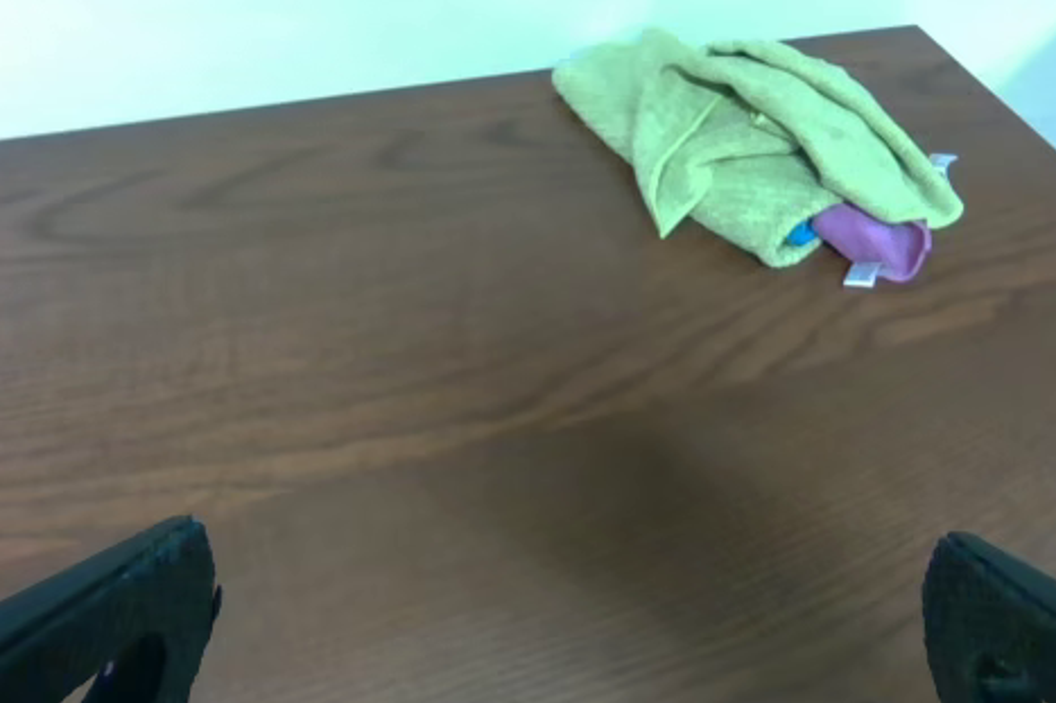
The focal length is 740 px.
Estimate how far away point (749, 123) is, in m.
0.502
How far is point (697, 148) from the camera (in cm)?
50.0
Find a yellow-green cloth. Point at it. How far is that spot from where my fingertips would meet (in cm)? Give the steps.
Where the fingertips would meet: pixel (562, 586), depth: about 9.5 cm
Yellow-green cloth: pixel (754, 136), depth: about 49.8 cm
Forward = object depth - fingertip depth = 49.8 - 9.5 = 40.3 cm
Right of the fingertips: about 13.0 cm
Down from the fingertips: about -15.8 cm
Distance = sqrt(forward^2 + right^2 + down^2) = sqrt(40.3^2 + 13.0^2 + (-15.8)^2) = 45.2 cm
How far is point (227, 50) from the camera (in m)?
0.581
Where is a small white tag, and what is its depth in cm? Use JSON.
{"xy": [864, 272], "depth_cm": 49.3}
